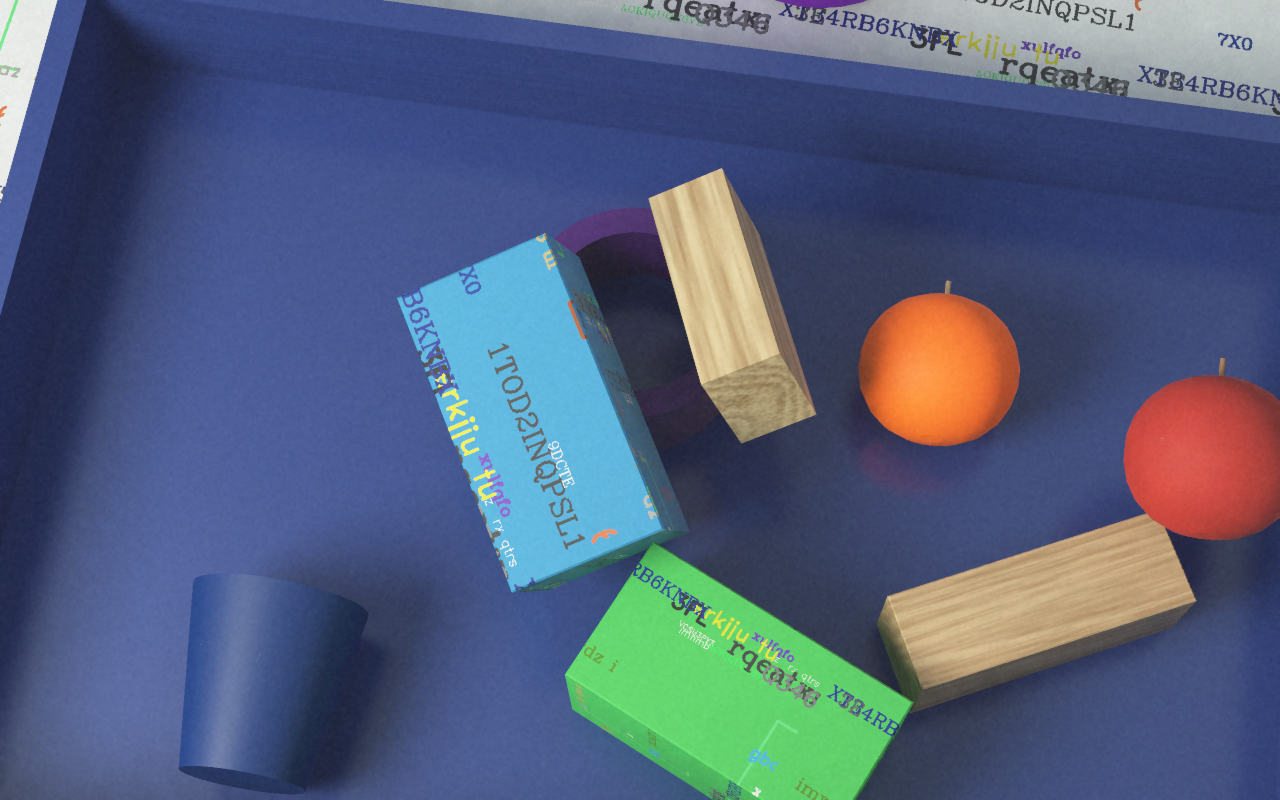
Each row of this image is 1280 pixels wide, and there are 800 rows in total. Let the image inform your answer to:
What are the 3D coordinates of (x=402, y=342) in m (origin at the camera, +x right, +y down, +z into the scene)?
(-0.111, -0.027, 0.986)

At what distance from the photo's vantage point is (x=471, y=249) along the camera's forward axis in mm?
1001

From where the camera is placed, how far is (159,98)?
3.380ft

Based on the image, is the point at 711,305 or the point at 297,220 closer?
the point at 711,305

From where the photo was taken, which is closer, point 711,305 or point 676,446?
point 711,305

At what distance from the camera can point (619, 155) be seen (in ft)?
3.336

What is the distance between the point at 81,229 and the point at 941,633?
446mm

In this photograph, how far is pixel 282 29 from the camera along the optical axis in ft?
3.209

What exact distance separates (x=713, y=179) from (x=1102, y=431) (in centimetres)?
22.2

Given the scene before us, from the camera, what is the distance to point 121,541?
95.5 cm

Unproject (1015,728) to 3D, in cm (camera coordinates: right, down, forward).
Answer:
(16.4, 14.3, 92.2)

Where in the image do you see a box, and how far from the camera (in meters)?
(730, 691), 0.855 meters

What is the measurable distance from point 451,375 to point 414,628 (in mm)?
142

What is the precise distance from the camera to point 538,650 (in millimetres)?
936

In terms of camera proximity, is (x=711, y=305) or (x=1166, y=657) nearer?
(x=711, y=305)

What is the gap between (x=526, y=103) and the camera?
3.315 ft

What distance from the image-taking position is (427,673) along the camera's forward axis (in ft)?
3.061

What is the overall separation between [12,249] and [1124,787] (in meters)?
0.537
